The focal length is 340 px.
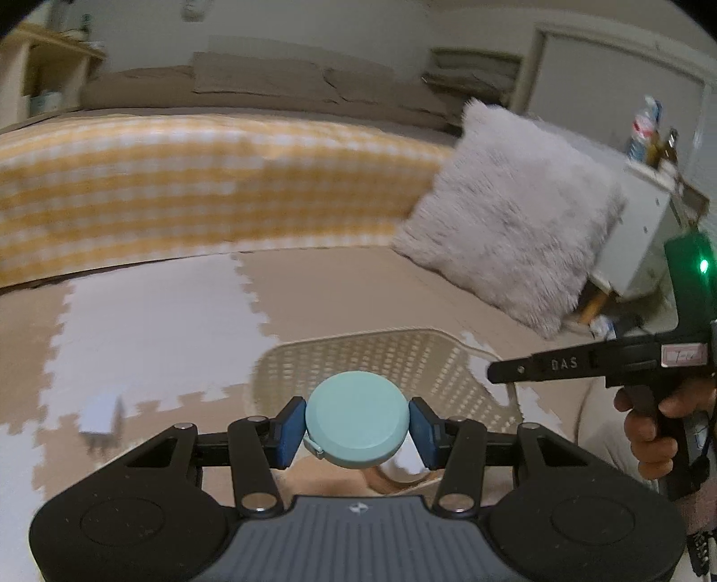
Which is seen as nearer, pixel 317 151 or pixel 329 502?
pixel 329 502

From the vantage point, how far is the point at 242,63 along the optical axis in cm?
119.3

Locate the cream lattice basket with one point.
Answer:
[359,354]

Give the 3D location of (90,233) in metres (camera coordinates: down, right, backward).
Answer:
(-0.140, -0.400, -0.369)

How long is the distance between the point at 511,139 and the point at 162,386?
0.656 m

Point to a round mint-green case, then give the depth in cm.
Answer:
[357, 419], 14.1 cm

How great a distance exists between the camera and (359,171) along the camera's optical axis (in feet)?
1.718

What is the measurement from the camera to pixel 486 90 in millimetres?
1403

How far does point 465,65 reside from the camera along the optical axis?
1.487 metres

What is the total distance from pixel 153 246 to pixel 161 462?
0.482m

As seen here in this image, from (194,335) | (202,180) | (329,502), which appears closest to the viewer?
(329,502)

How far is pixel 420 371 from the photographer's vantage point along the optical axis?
32.9 cm

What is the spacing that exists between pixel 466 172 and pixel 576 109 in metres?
1.280

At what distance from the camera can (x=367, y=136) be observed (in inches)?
20.38

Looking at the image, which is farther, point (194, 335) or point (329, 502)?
point (194, 335)

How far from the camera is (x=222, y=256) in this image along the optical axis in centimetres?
52.0

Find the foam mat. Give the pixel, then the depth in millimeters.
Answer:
[148,327], 357 millimeters

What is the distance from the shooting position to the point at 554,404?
39.8cm

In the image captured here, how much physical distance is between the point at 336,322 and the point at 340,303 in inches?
1.81

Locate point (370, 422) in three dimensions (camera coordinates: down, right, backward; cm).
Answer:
(4.1, 0.6, -13.9)
